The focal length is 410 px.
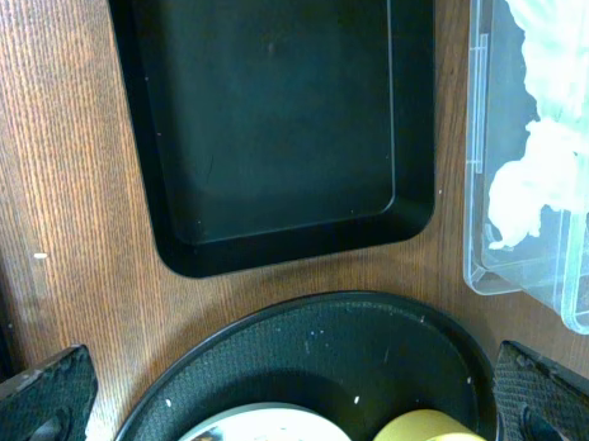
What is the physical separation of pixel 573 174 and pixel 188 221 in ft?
0.864

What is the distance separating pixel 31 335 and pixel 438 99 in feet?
1.114

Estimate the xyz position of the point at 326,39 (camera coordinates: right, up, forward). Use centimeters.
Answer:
(2.2, 12.4, 28.1)

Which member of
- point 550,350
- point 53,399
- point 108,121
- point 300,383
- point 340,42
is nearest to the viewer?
point 53,399

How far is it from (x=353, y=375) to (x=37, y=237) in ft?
0.869

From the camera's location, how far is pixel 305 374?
0.342 meters

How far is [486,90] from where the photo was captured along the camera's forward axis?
0.321 metres

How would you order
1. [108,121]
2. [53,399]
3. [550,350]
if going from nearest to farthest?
[53,399]
[108,121]
[550,350]

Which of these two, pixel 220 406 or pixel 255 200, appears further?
pixel 220 406

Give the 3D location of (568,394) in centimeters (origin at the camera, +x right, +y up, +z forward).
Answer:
(4.7, -3.0, 6.9)

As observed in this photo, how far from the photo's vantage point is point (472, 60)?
1.029 ft

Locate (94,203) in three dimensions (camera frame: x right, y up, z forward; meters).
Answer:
(-0.131, 0.011, 0.271)

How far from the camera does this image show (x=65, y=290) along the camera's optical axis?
28.0cm

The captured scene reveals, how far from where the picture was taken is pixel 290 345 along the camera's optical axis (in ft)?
1.084

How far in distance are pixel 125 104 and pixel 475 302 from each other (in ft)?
1.076

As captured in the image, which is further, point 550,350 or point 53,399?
point 550,350

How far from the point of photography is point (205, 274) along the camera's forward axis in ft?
0.865

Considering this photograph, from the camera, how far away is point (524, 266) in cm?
36.2

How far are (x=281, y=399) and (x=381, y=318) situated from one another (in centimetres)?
10.7

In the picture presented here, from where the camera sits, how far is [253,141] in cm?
28.5

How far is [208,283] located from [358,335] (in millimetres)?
133

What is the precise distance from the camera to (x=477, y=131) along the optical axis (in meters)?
0.329
